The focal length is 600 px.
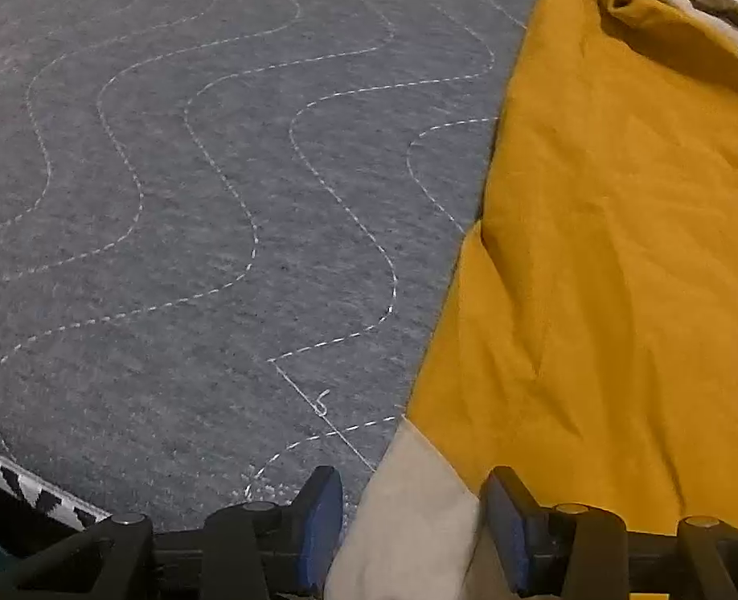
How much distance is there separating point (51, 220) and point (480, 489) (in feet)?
0.661

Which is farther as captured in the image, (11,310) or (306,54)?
(306,54)

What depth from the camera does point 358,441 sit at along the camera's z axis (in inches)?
7.39

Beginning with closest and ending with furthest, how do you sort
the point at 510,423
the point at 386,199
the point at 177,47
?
1. the point at 510,423
2. the point at 386,199
3. the point at 177,47

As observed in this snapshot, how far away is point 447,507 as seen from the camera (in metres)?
0.171

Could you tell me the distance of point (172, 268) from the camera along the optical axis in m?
0.218

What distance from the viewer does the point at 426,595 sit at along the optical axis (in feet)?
0.512

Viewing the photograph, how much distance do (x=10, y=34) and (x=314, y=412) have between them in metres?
0.312

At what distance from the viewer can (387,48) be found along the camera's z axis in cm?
28.5

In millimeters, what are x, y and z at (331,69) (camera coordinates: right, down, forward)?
(-20, -112, 275)

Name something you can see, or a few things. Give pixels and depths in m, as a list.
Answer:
- grey mattress (154, 162): 0.244 m

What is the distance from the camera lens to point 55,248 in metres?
0.221

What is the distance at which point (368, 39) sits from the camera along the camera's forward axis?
11.36 inches

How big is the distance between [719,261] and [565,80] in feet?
0.360

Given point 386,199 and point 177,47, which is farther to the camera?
point 177,47

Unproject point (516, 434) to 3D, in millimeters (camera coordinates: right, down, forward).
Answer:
(47, 43, 183)

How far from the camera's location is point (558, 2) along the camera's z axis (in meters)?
0.288

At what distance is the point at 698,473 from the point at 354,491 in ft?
0.380
